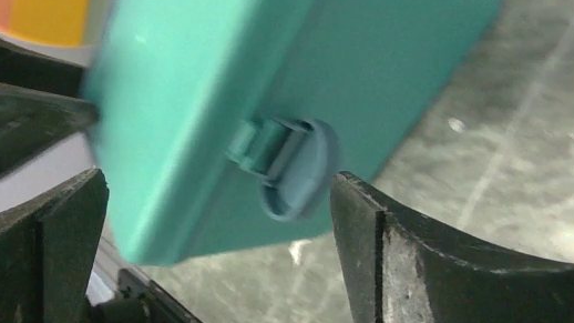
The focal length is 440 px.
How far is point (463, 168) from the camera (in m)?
0.240
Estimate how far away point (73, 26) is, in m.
0.515
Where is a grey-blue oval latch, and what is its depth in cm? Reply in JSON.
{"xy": [294, 154], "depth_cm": 19.4}
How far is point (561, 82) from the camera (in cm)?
20.4
